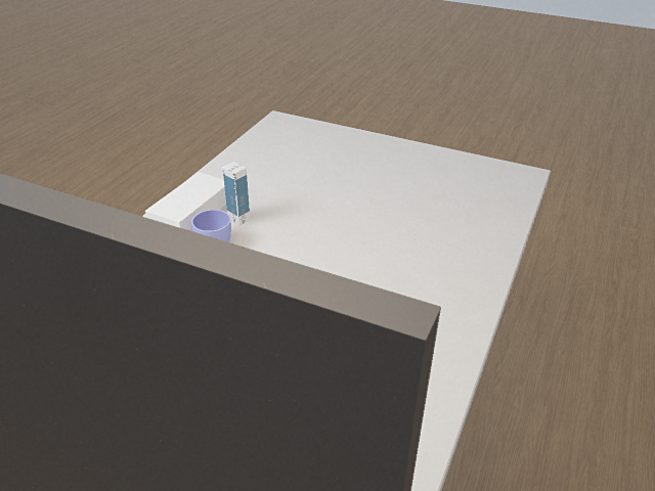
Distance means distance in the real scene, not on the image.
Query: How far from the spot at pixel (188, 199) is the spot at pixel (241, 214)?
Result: 0.093 m.
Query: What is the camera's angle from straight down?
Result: 53°.
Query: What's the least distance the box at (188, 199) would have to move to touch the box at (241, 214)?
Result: 0.029 m.
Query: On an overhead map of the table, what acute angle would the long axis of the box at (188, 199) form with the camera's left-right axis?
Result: 62°.
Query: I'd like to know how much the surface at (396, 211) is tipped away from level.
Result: 0°.
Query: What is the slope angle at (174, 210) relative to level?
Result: 0°.
